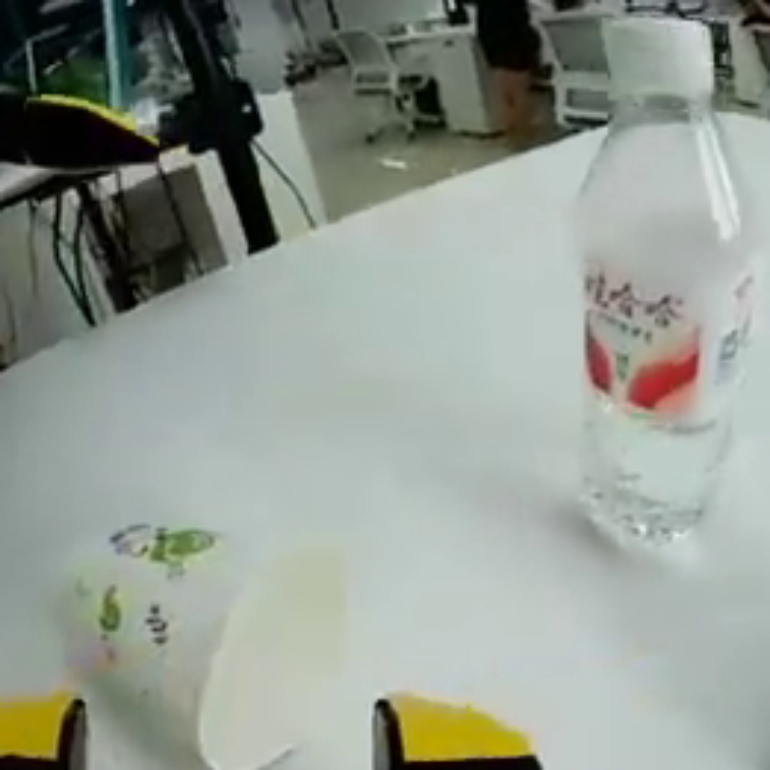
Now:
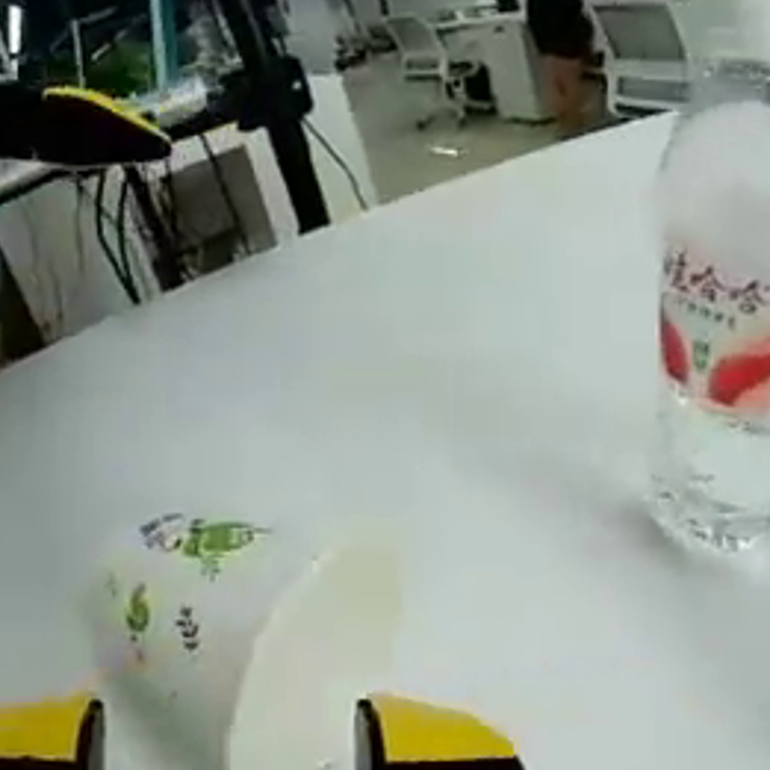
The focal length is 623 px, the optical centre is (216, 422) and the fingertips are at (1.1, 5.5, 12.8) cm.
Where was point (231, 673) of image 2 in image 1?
[197, 668]
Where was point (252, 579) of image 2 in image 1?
[213, 581]
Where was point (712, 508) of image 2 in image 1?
[641, 505]
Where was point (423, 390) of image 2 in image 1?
[367, 404]
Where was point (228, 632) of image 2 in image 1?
[194, 630]
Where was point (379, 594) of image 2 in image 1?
[326, 595]
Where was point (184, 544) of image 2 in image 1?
[150, 550]
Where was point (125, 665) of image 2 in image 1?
[96, 664]
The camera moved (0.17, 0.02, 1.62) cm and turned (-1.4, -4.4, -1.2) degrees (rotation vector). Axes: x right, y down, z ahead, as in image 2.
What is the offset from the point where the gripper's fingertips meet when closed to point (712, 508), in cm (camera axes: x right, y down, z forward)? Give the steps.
Same point in image 1: (641, 505)
Lens distortion: too large to triangulate
Estimated depth ≈ 14.8 cm
Right of the camera ≈ 15.6 cm
Down from the camera ≈ 2.7 cm
From the fingertips = (right, down, depth) - fingertips = (15.6, 2.7, 14.8) - (1.1, 5.5, 12.8) = (14.5, -2.8, 2.0) cm
Is that point where the fingertips would close? no
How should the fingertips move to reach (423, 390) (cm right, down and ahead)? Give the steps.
Same point in image 1: (367, 404)
Lens distortion: small
Without the rotation = (367, 404) rotated by (1.4, 4.4, 1.2) degrees = (419, 392)
Disparity in x = 419 - 423 = -4 px, too small to triangulate
Estimated depth ≈ 28.7 cm
Right of the camera ≈ 9.9 cm
Down from the camera ≈ -1.5 cm
From the fingertips = (right, down, depth) - fingertips = (9.9, -1.5, 28.7) - (1.1, 5.5, 12.8) = (8.8, -7.0, 15.9) cm
Is that point where the fingertips would close? no
